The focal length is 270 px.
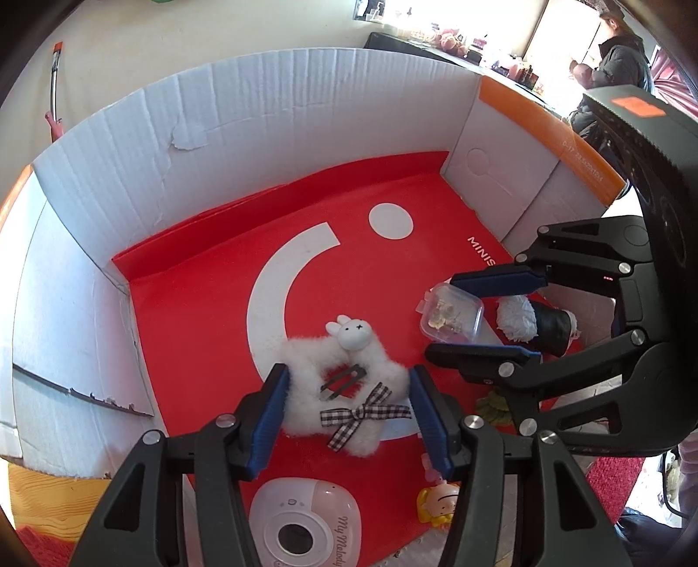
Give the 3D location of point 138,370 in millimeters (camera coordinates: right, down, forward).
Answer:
(-114, 37, 109)

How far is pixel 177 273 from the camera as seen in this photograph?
13.7cm

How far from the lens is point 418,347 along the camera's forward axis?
13.9 cm

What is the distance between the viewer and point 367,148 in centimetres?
15.4

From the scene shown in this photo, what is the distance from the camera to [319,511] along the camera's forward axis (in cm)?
7.5

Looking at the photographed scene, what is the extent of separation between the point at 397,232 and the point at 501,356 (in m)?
0.106

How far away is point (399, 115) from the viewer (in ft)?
0.462

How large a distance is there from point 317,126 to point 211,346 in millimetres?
132

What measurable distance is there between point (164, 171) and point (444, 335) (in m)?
0.166

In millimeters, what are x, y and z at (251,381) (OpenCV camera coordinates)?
(-47, 38, 119)

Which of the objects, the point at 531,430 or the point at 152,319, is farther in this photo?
the point at 152,319

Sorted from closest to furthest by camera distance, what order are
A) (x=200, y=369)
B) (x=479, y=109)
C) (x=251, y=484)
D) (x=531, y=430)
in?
(x=531, y=430) < (x=251, y=484) < (x=200, y=369) < (x=479, y=109)

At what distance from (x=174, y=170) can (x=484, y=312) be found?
0.632 feet

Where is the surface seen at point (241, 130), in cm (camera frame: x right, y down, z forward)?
(-5.4, -8.5, 10.5)

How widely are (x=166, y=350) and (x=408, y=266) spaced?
0.491ft

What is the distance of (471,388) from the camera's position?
0.427 ft

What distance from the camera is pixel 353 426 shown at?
0.100 m

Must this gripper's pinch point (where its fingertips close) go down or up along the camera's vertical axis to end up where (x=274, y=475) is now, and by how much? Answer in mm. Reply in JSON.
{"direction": "down", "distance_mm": 44}

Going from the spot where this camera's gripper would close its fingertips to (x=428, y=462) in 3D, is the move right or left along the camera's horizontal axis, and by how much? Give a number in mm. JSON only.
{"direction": "right", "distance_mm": 34}

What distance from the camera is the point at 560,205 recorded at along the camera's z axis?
12.7cm

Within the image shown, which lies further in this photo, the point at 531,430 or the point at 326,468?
the point at 326,468

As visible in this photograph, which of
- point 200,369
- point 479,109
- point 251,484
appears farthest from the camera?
point 479,109

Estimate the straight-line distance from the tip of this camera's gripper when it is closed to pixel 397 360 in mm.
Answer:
25

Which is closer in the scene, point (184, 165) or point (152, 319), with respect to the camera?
point (184, 165)

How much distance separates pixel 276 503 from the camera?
3.02 inches

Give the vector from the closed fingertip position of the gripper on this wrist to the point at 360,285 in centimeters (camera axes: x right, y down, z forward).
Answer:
(0.7, -4.5, 2.2)

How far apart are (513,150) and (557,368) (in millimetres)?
150
